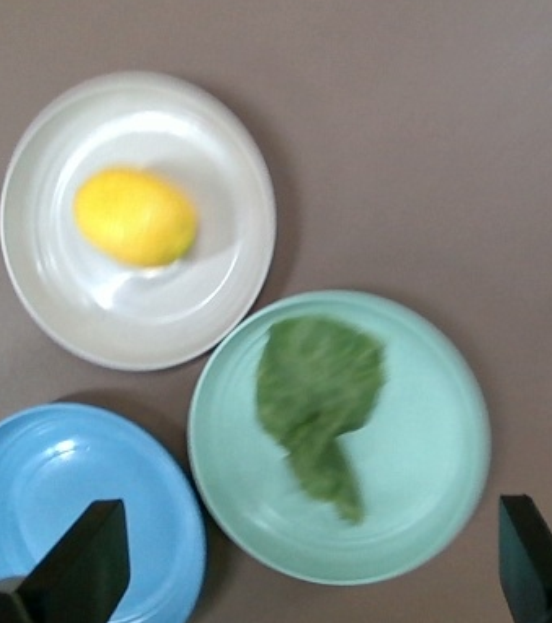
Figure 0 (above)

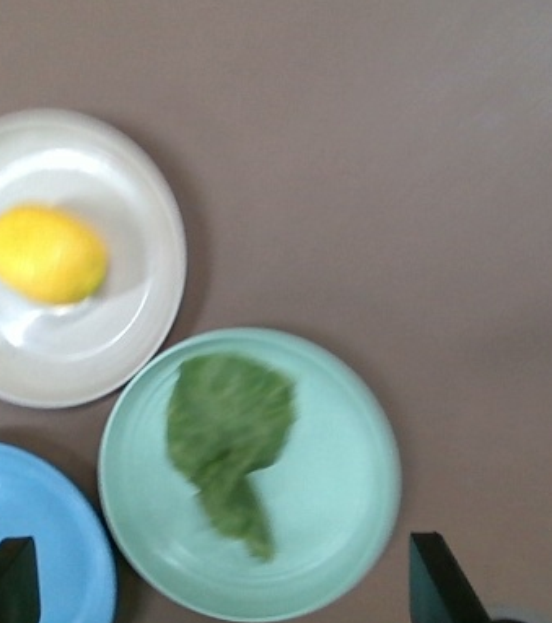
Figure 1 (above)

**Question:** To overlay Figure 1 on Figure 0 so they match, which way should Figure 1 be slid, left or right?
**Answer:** right

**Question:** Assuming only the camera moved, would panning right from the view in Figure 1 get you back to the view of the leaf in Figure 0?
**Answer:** no

